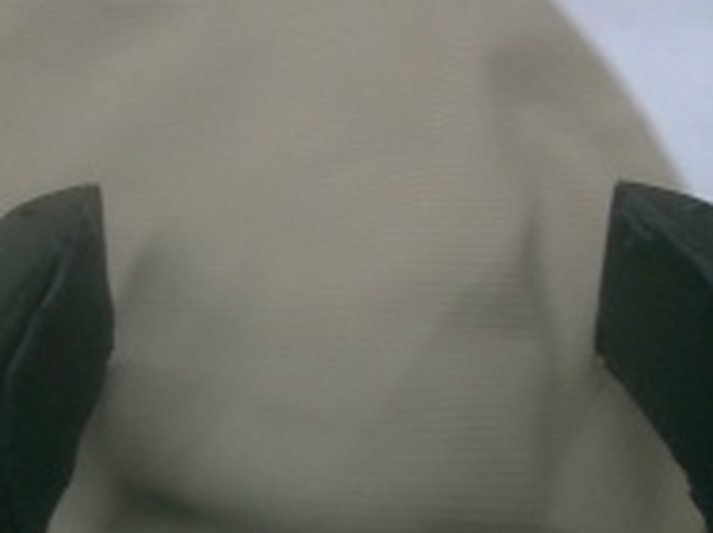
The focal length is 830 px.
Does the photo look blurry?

Yes, quite blurry.

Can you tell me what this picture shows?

A blurry close-up of beige, softly creased fabric seen between two dark gripper fingers, with a pale area in the top right corner.

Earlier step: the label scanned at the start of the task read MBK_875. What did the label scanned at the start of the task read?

MBK_875

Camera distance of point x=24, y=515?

approx. 7.1 cm

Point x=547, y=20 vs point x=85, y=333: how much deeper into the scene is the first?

approx. 8.9 cm

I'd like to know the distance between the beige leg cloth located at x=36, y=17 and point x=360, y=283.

approx. 8.5 cm

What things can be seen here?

Beige fabric, two dark gripper fingers, a pale surface

